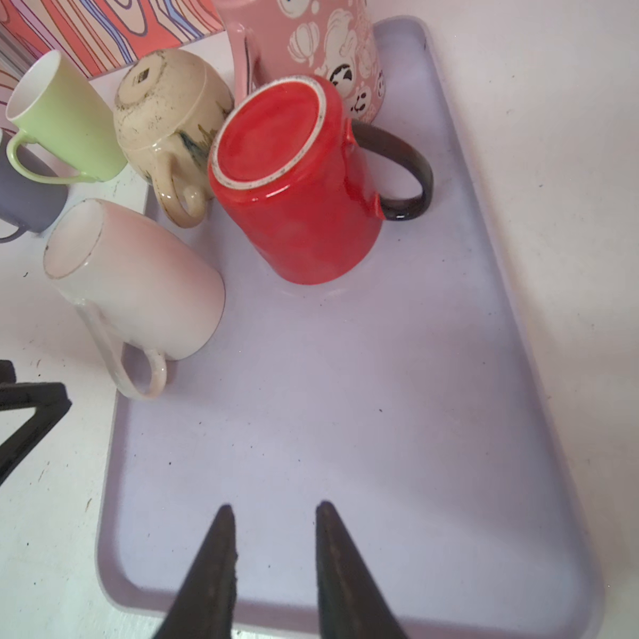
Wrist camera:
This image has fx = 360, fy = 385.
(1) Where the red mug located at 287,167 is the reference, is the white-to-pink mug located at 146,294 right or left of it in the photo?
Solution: Left.
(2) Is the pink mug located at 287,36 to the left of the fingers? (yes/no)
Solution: No.
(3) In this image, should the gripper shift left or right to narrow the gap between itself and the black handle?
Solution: Right.
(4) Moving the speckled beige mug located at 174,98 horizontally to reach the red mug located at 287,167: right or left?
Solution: Right.
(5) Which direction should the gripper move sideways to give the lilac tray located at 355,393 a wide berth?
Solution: Left.
